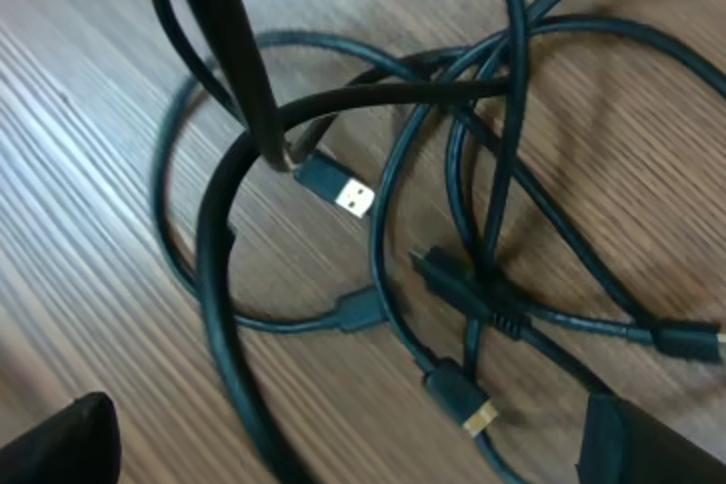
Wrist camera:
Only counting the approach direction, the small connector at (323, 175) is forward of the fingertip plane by 16.8cm.
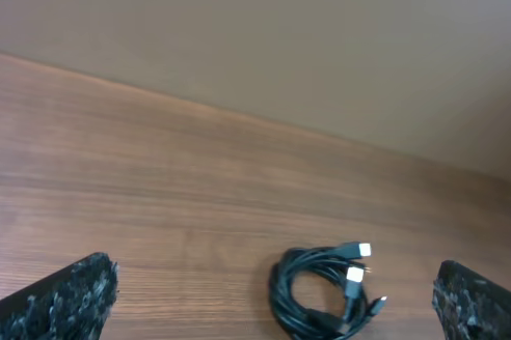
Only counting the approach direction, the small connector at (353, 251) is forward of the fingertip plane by 23.8cm.
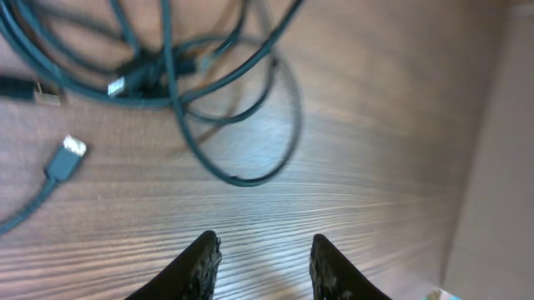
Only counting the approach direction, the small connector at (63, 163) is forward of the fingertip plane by 8.0cm.
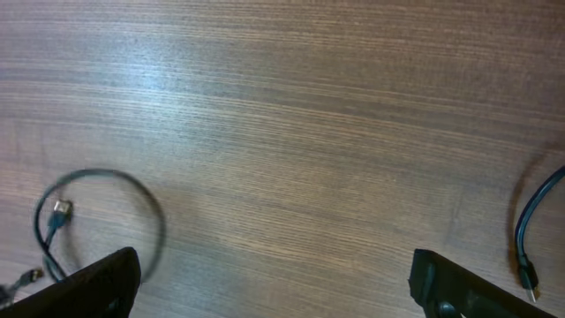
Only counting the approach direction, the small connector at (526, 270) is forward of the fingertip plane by 11.2cm.
